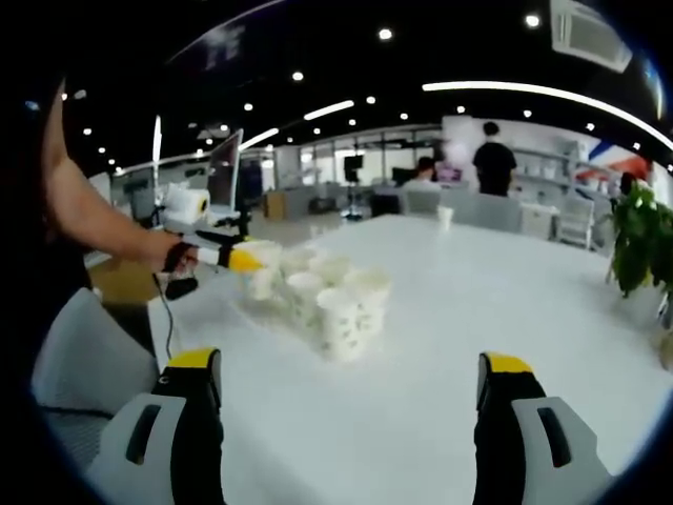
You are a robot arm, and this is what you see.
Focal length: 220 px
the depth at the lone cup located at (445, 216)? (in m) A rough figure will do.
~0.9 m
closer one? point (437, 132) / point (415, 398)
point (415, 398)
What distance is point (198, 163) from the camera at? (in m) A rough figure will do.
~4.7 m
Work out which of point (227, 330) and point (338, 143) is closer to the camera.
point (227, 330)
